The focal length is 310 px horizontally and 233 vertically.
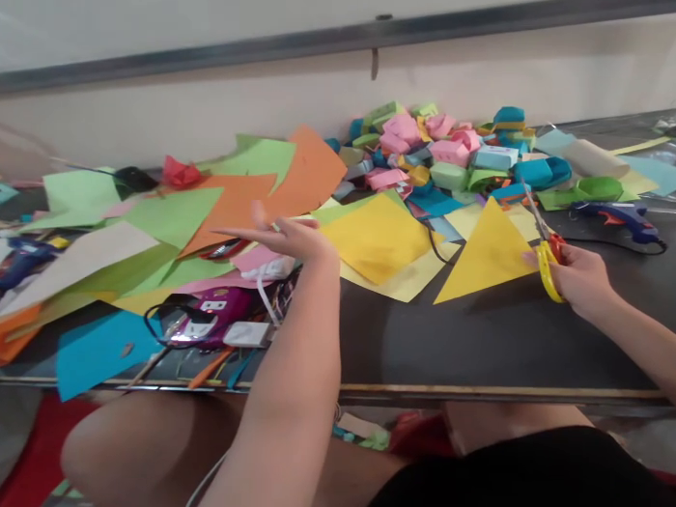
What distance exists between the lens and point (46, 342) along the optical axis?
560mm

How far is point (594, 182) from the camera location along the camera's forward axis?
1.435 ft

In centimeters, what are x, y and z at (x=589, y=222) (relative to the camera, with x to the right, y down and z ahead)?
(38.0, -6.4, 39.0)

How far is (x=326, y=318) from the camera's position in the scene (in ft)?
1.219

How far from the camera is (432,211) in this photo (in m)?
0.500

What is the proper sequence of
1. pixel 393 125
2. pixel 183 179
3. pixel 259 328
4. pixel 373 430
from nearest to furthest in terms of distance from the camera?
pixel 259 328 < pixel 393 125 < pixel 183 179 < pixel 373 430

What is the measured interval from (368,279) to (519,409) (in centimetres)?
30.2

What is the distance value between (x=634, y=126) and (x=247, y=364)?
90.5 centimetres

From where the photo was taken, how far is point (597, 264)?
28.4cm

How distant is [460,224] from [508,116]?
0.976 feet

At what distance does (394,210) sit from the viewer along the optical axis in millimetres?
495

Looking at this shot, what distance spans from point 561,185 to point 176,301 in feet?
2.174

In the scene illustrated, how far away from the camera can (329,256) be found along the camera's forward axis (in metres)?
0.408

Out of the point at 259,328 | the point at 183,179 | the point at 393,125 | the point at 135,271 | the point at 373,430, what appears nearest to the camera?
the point at 259,328

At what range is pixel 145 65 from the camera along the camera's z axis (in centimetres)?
56.5

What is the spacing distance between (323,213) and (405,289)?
0.703 ft

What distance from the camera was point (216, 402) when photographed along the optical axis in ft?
1.429

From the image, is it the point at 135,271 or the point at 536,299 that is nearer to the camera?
the point at 536,299

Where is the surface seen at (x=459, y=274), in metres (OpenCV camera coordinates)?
(0.150, 0.033, 0.353)

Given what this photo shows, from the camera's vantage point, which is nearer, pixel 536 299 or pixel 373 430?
pixel 536 299

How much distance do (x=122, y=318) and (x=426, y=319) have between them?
45.4 cm

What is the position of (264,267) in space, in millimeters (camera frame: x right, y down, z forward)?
(-99, 28, 488)
